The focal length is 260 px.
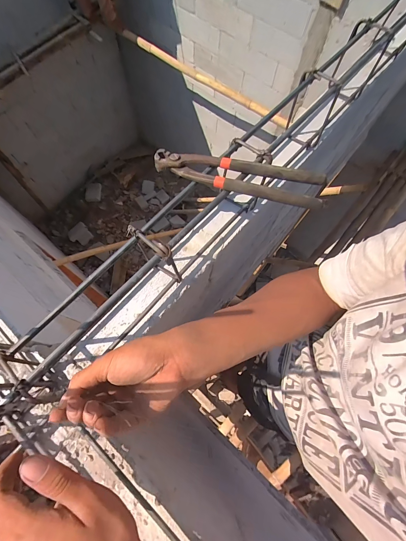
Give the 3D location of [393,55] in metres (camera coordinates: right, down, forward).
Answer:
(0.457, -0.518, 0.652)

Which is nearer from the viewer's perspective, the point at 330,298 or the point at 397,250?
the point at 397,250

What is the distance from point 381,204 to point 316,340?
6.532 ft

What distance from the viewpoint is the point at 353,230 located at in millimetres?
2004

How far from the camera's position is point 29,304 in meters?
0.570

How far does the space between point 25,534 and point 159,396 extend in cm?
13.2

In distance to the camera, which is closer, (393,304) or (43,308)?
(393,304)

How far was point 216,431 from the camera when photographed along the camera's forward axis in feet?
3.666

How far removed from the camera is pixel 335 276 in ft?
1.138

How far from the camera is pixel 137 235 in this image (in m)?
0.318

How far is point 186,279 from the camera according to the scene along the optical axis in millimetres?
430

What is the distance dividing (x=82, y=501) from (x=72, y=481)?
0.017m

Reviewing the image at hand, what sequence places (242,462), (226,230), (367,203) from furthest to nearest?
(367,203), (242,462), (226,230)

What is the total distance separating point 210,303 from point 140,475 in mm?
461

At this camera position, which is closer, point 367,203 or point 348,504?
point 348,504

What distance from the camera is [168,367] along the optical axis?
0.255m

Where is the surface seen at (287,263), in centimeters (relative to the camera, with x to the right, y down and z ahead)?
(53.8, -4.7, 169.6)

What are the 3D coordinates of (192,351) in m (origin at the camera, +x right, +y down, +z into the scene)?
(-0.011, 0.083, 0.266)

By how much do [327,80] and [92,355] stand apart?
583 millimetres

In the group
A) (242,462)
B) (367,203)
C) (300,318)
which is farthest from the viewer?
(367,203)

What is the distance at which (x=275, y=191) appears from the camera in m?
0.324

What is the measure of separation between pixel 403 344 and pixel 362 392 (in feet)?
0.230

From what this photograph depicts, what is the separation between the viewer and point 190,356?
0.864 ft
